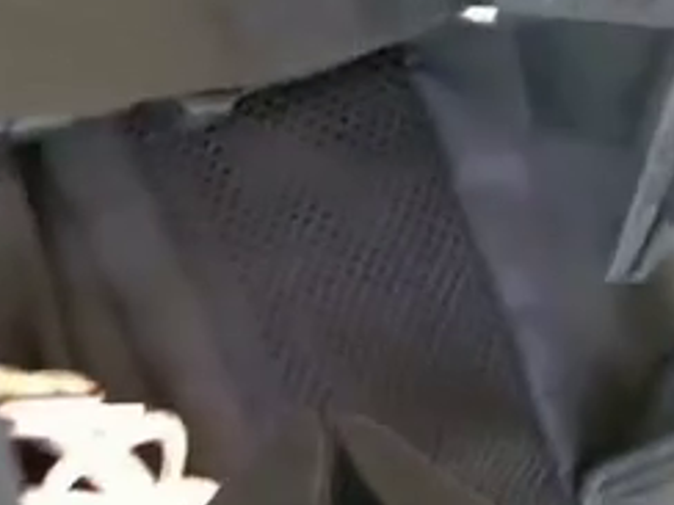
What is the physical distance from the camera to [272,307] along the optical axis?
148 millimetres

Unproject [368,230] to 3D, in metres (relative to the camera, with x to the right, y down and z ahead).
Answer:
(0.005, -0.004, 0.152)

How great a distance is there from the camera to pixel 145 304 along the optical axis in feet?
0.47

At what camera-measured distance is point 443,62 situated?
0.15m

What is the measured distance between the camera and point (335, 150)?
0.15 m

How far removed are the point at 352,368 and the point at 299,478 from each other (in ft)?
0.23

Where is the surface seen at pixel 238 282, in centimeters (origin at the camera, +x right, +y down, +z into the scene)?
(-1.6, 0.5, 14.6)

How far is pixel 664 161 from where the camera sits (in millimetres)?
136

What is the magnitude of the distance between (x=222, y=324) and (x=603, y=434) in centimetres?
7.3

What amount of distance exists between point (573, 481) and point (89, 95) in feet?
0.35

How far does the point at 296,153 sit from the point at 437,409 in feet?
0.17

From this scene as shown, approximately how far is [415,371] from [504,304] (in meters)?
0.02

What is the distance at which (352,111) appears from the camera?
0.495 feet

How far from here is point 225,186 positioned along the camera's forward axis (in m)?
0.14

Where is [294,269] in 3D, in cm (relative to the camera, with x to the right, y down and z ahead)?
(-0.7, 0.3, 14.9)

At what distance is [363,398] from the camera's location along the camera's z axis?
0.502 feet

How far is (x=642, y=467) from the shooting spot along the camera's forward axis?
0.526 ft

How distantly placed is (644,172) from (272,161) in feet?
0.19
